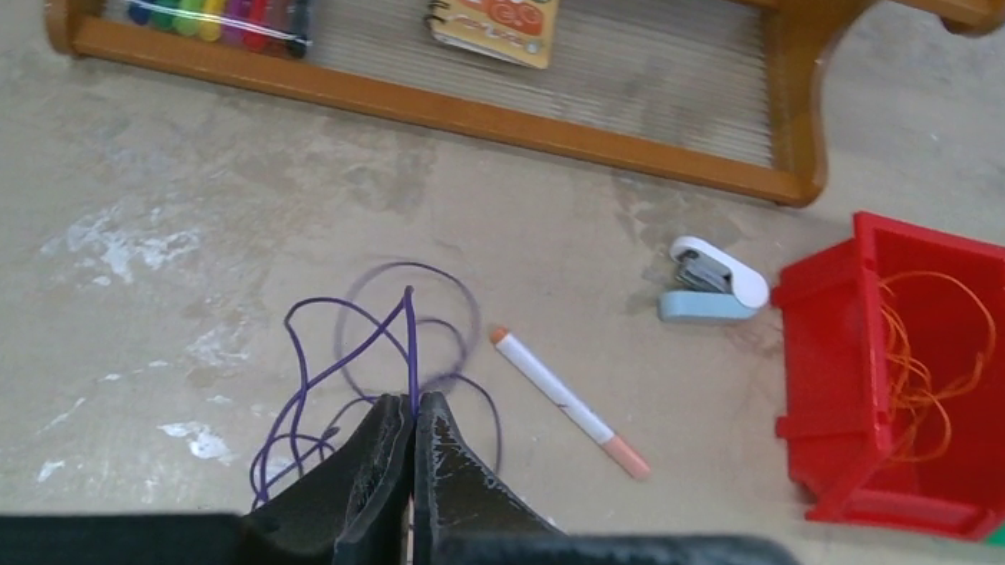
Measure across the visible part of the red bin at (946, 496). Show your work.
Actual span ~ 18.5 cm
Edges: (904, 224), (915, 531)
Span in the image = sqrt((915 - 904)**2 + (531 - 224)**2) = 307 px
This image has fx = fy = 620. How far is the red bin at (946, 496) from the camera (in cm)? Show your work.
Distance from the camera = focal length * actual span / span in the image = 620 * 18.5 / 307 = 37.4 cm
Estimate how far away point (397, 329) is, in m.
0.36
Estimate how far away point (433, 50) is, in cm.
40.5
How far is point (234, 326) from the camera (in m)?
0.34
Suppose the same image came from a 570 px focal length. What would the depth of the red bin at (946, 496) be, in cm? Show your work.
Distance from the camera = focal length * actual span / span in the image = 570 * 18.5 / 307 = 34.3 cm
